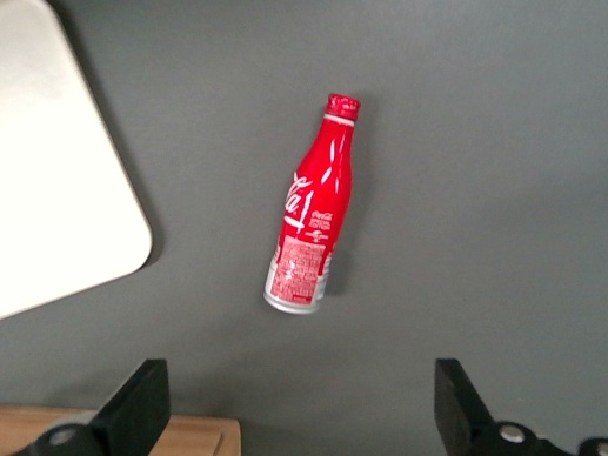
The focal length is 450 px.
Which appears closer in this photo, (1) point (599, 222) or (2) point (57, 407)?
(1) point (599, 222)

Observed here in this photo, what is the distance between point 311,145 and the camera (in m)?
0.41

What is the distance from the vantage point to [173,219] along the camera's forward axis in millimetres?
431

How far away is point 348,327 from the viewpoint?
1.445 ft

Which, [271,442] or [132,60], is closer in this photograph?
[132,60]

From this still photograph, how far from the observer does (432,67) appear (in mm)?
382

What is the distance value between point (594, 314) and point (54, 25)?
0.56 m

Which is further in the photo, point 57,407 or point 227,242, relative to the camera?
point 57,407

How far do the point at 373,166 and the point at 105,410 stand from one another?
1.074ft

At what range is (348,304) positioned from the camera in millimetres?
435

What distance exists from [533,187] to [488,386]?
200mm

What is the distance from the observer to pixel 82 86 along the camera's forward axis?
0.41 m

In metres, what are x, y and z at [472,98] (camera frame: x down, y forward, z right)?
(-0.114, 0.384, 0.147)

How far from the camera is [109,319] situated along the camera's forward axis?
45.9cm

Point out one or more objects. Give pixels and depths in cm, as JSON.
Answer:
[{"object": "bottle", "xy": [312, 212], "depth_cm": 36.7}]

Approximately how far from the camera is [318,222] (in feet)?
1.21

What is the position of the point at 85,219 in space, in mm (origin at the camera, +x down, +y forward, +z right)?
(-9, 435, -206)

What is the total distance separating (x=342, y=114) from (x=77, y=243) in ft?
0.92
